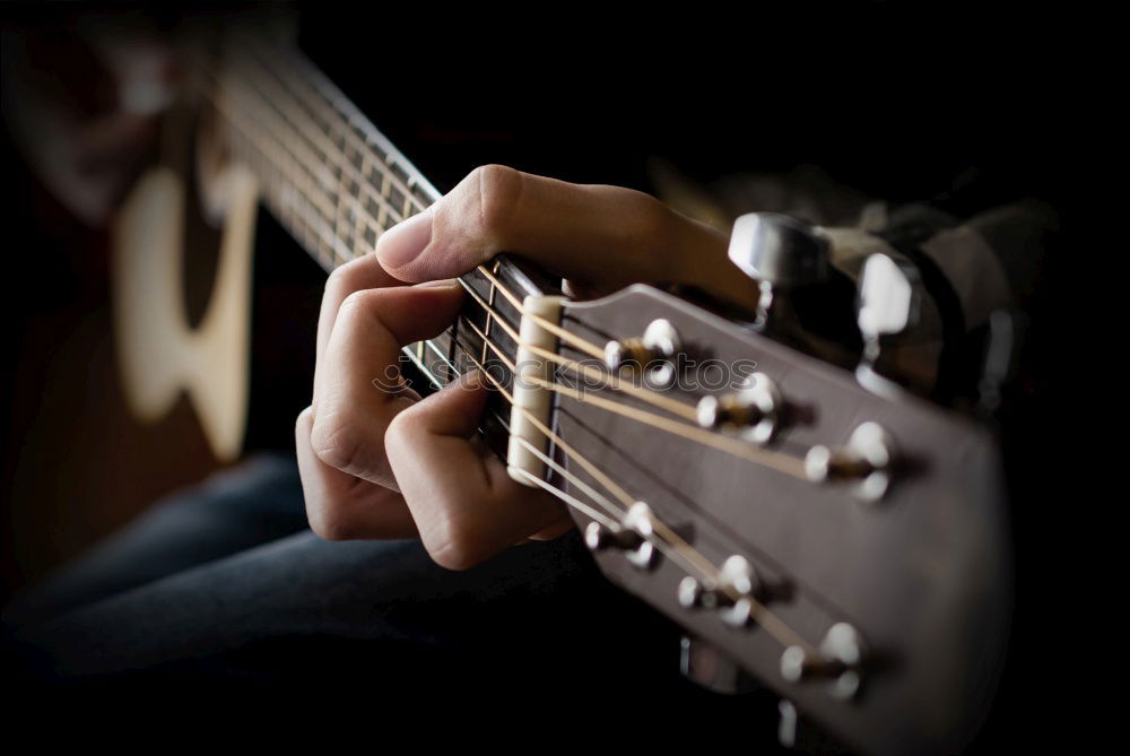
Compute the depth of the tuning peg located at (885,313) in camera coordinates. I need it in centimeters. Format: JSON
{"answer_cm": 28.3}
Which of the guitar body located at (165,315) and point (403,433) is the camera farther from? Format: JSON
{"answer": "guitar body located at (165,315)"}
Between the tuning peg located at (885,313) and the guitar body located at (165,315), how far is it, in centimeters? Format: JSON
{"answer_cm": 57.6}
Range to point (435,120), in centimeters? Format: JSON
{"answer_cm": 58.3}
is point (194,226) behind point (459,610) depth-wise
Format: JSON
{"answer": true}
